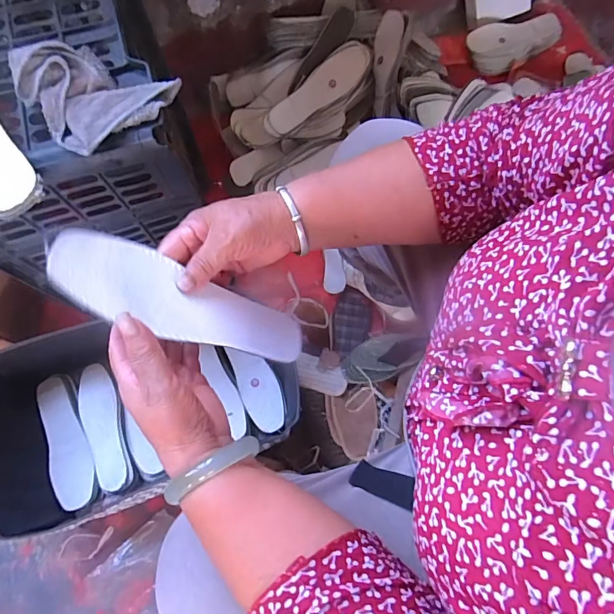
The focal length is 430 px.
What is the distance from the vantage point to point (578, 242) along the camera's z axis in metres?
0.23

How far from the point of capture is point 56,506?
709 millimetres

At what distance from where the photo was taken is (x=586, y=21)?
3.446 feet

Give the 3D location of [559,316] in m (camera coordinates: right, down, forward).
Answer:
(0.128, 0.005, 0.220)

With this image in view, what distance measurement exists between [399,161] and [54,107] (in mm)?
338

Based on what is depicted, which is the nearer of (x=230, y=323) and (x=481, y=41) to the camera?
(x=230, y=323)

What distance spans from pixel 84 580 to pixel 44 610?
3.40 inches

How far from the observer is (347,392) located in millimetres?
794

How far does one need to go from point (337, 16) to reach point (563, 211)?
78.2 cm

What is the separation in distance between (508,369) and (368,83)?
848 millimetres

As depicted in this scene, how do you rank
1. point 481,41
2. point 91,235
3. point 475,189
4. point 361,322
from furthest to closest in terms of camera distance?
point 481,41 → point 361,322 → point 475,189 → point 91,235

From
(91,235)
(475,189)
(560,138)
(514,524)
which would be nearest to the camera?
(514,524)

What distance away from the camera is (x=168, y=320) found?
0.34 metres

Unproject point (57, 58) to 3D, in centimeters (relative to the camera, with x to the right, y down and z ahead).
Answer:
(-24.3, -24.3, 42.4)

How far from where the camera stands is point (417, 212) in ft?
1.24

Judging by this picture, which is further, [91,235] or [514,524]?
[91,235]

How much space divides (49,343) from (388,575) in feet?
2.12

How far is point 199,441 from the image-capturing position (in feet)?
1.02

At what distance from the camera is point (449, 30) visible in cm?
105.9

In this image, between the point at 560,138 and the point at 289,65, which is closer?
the point at 560,138

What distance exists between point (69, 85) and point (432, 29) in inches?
37.19

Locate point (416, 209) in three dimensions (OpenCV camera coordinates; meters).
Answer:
(0.095, -0.084, 0.375)

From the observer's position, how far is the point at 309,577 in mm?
272
